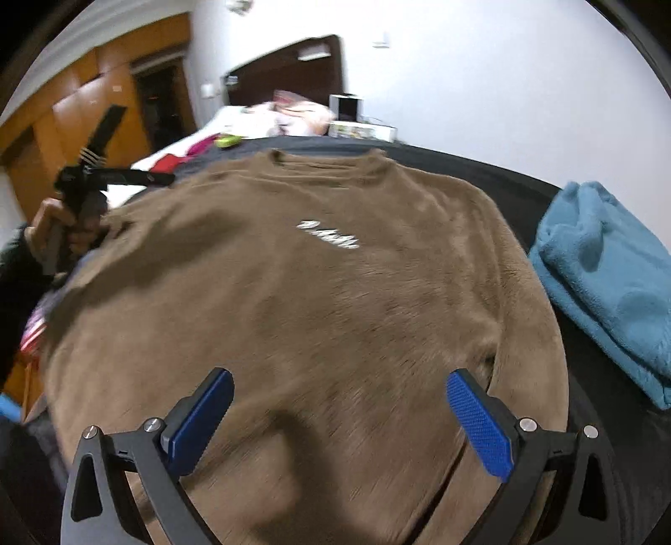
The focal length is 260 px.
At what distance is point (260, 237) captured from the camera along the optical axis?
244mm

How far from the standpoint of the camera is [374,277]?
0.20m

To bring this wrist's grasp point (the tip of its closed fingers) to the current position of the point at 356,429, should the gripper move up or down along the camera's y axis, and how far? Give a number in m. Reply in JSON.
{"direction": "down", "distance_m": 0.033}

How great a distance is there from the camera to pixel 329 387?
14.3cm

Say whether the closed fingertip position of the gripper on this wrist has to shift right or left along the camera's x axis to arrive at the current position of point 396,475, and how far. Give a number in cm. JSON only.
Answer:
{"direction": "right", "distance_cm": 2.7}

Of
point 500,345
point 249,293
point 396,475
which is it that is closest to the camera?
point 396,475

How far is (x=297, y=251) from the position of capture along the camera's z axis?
0.23 metres

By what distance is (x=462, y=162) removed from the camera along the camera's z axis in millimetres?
372

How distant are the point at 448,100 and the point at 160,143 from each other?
3.85m

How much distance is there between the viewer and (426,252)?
0.21 metres

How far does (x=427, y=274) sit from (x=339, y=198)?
0.483ft

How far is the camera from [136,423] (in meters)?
0.12

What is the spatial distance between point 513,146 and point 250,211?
2.976ft

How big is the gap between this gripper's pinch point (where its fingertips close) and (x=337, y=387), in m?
0.02

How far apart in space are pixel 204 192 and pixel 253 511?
1.343ft

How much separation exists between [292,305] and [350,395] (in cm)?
7.9

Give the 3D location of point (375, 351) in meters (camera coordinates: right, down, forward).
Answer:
(0.022, 0.033, 0.155)

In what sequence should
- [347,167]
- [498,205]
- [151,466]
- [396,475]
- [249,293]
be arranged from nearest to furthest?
[151,466] < [396,475] < [249,293] < [498,205] < [347,167]

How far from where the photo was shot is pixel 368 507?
0.10 meters

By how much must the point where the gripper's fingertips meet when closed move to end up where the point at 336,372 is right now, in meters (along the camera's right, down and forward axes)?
(-0.003, 0.008, 0.019)

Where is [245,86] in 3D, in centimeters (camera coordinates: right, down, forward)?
(-79.7, -178.8, 153.2)

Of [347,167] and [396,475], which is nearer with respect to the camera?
[396,475]

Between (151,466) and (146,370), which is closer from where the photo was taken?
(151,466)

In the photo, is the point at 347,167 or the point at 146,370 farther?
the point at 347,167

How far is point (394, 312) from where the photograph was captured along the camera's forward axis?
17.4 cm

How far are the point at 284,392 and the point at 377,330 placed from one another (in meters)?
0.07

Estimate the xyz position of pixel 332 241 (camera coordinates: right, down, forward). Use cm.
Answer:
(-0.6, -5.1, 23.1)
